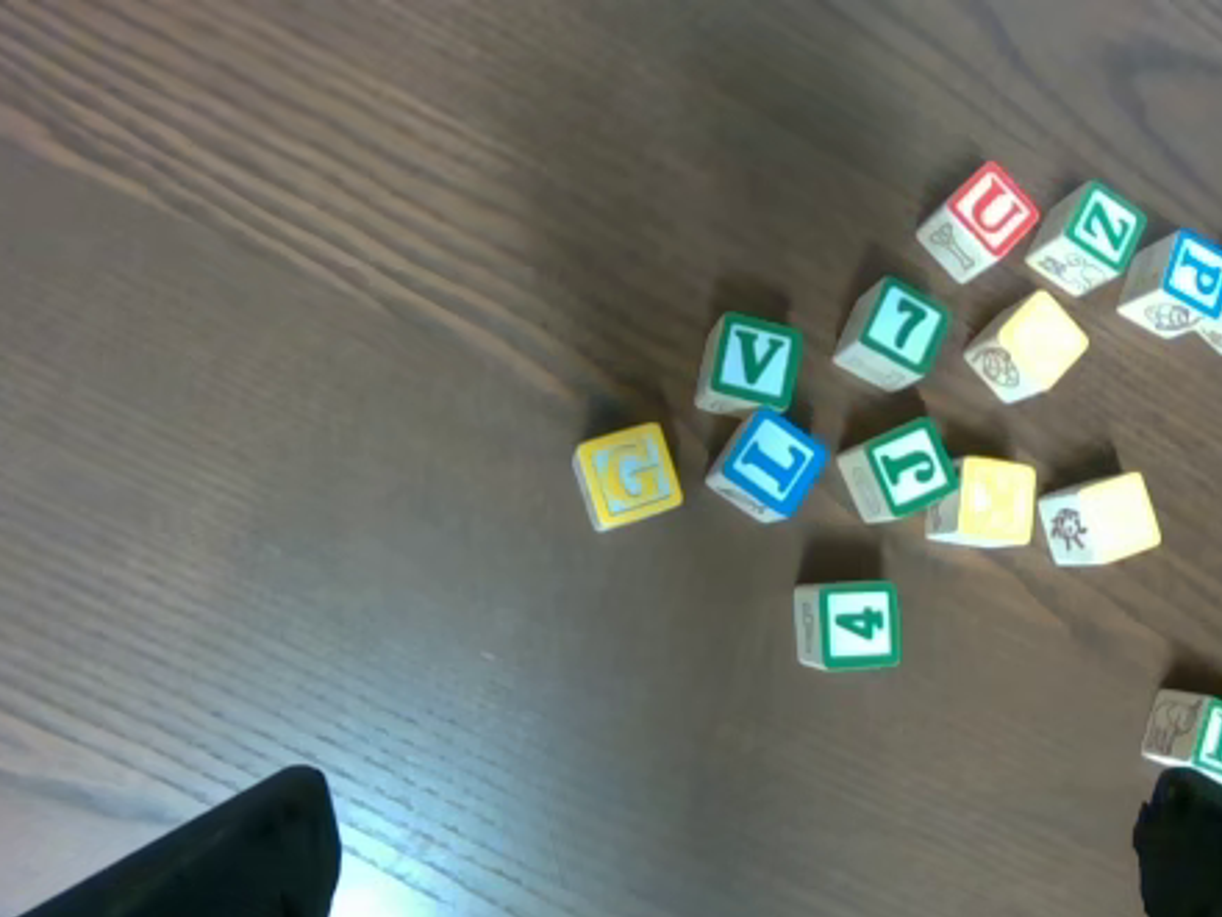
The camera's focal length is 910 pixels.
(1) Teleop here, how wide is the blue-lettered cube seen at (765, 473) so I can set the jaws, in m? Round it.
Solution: Roughly 0.03 meters
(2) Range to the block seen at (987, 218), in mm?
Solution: Roughly 352 millimeters
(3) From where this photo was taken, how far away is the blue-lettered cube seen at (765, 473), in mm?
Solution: Roughly 322 millimeters
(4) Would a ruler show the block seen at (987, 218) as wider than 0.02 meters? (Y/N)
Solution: Y
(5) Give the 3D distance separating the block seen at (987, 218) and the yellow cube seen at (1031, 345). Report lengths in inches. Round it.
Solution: Roughly 2 inches
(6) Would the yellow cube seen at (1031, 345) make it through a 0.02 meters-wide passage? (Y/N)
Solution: N
